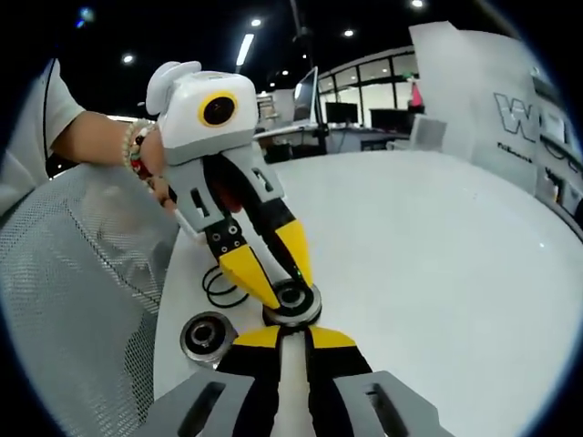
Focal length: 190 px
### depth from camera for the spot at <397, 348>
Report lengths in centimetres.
About 10.0 centimetres from the camera.

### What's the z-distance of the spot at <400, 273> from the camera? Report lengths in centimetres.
Depth: 15.9 centimetres.

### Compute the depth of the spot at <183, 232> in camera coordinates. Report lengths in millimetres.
Approximately 269 millimetres.

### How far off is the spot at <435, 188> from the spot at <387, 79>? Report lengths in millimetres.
Looks like 3420 millimetres.

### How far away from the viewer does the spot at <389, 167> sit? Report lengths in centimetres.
About 47.7 centimetres.

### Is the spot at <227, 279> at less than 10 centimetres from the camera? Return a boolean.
False

